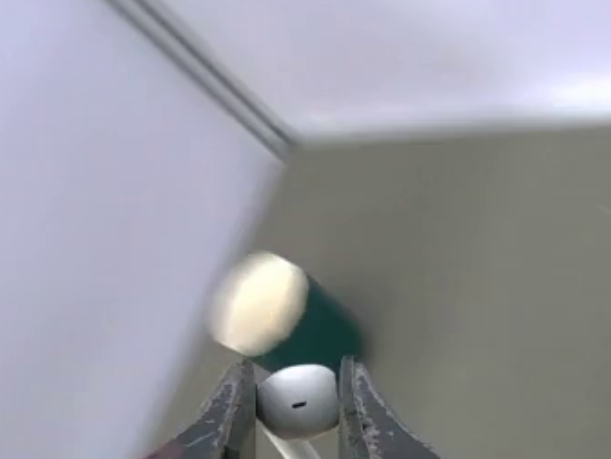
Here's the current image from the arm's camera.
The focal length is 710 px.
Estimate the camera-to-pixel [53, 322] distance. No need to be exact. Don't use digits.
seventy-three centimetres

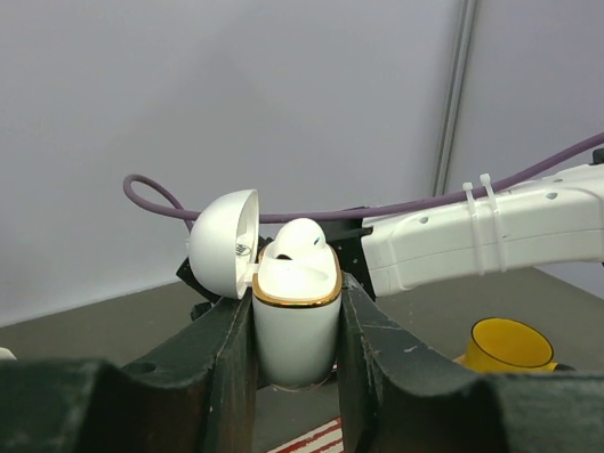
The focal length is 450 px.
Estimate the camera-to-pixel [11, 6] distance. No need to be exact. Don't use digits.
fifty-four centimetres

